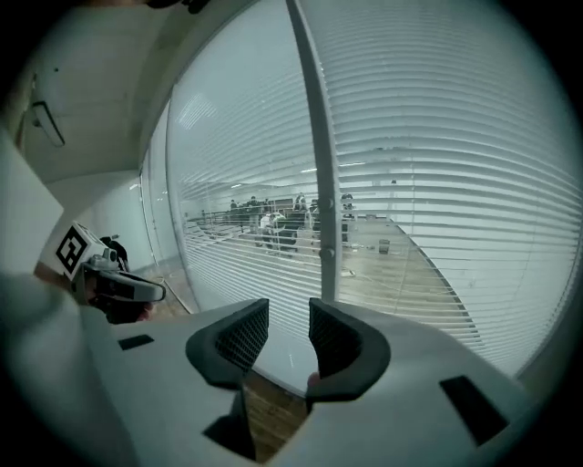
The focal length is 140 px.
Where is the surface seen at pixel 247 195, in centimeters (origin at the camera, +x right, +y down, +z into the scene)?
(-13.8, -11.6, 42.9)

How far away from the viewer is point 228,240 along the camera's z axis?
0.541 meters

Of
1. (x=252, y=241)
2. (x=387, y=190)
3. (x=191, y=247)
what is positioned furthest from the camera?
(x=191, y=247)

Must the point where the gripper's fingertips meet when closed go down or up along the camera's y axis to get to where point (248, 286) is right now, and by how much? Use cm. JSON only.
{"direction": "down", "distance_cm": 18.3}

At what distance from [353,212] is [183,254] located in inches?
45.49

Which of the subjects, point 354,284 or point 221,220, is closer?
point 354,284

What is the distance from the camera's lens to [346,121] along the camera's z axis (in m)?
0.227

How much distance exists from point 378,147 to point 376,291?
0.314 metres

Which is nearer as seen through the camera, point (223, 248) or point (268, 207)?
point (268, 207)

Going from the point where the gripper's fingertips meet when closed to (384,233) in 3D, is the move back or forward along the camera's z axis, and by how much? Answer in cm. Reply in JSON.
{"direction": "forward", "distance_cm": 14.2}

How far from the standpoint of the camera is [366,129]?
215 mm

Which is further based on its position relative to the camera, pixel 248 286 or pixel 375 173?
pixel 248 286

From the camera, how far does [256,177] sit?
393 millimetres

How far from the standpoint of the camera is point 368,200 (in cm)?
25.1

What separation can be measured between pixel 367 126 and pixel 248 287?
0.651 m

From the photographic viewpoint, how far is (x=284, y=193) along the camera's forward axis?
36.0 centimetres

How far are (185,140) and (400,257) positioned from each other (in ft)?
3.423

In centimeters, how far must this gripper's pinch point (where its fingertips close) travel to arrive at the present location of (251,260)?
41.3

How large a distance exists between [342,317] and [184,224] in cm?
99.8

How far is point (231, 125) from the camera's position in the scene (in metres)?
0.392

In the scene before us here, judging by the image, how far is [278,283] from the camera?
0.449 metres

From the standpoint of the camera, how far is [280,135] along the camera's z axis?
1.051ft

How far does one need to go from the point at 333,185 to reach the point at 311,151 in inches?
4.03

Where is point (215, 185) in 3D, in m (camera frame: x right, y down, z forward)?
(-0.303, -0.186, 0.505)

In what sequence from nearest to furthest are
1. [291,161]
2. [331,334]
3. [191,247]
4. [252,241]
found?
[331,334] < [291,161] < [252,241] < [191,247]

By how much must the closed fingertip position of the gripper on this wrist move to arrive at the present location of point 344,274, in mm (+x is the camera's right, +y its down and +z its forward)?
(139, 50, 202)

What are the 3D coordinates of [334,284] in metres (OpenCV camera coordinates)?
(0.111, 0.131, 0.317)
